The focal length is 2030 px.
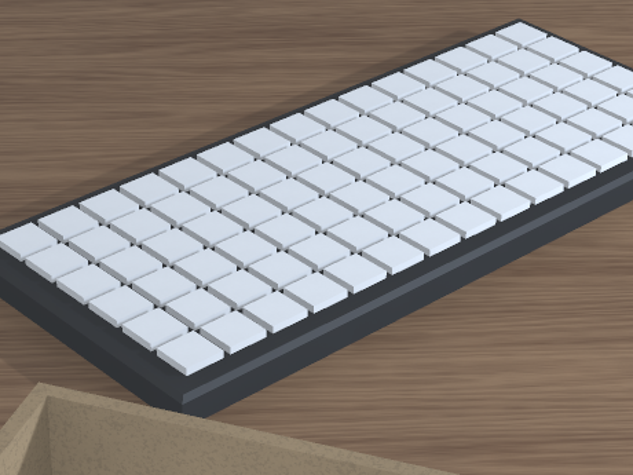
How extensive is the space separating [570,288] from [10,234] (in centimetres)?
20.7

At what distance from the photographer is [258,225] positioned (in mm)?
757

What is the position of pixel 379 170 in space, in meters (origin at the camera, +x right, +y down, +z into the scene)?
(0.025, -0.026, 0.793)

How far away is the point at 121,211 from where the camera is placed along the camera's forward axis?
0.761 metres

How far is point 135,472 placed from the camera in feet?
1.600

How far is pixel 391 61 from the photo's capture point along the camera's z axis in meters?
0.909

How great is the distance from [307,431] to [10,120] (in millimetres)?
250

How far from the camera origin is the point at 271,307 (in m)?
0.706

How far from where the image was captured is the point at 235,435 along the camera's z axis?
47.2 cm

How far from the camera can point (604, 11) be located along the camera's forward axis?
37.69 inches

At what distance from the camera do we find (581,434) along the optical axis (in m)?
0.674

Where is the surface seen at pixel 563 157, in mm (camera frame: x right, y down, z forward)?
(98, -32, 800)

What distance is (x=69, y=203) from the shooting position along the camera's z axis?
771 millimetres

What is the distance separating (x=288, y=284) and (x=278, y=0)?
0.273 metres

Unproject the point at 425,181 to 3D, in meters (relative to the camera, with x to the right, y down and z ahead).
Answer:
(0.043, -0.022, 0.788)
